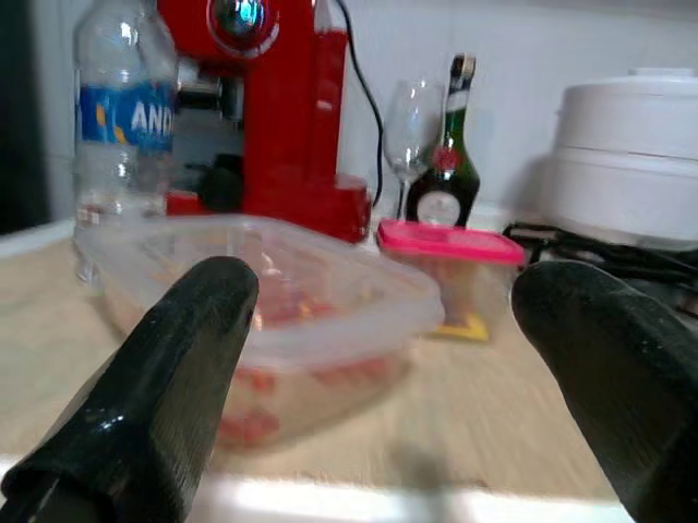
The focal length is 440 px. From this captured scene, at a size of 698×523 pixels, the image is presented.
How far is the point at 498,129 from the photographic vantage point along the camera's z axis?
2.130 feet

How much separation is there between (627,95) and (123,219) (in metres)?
0.484

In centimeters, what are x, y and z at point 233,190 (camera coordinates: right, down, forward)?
(-12.2, -7.2, 46.5)

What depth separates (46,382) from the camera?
0.646 ft

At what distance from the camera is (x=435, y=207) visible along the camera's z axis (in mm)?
574

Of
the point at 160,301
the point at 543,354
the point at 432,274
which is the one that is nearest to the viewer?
the point at 160,301

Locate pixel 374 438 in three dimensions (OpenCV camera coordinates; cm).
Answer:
(1.1, 7.8, 18.8)

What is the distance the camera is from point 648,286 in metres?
0.436

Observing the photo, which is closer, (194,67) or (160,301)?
(160,301)

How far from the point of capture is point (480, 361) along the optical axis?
10.42 inches

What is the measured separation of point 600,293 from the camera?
78mm

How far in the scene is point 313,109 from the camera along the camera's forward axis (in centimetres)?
46.6

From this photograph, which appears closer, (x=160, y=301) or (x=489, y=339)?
(x=160, y=301)

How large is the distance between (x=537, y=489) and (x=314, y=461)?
0.088 meters

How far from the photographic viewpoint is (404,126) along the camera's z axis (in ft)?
1.807

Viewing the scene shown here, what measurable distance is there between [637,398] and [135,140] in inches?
11.85

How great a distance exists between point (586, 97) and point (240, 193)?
394mm

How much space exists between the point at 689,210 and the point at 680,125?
87 millimetres

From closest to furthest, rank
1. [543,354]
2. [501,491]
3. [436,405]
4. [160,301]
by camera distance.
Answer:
[160,301], [543,354], [501,491], [436,405]

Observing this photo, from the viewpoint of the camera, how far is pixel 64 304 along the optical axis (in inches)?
10.59

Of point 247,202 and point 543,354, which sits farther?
point 247,202

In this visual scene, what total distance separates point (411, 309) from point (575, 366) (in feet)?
0.361

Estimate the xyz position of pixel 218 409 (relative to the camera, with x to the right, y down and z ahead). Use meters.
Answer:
(-0.025, 0.029, 0.083)
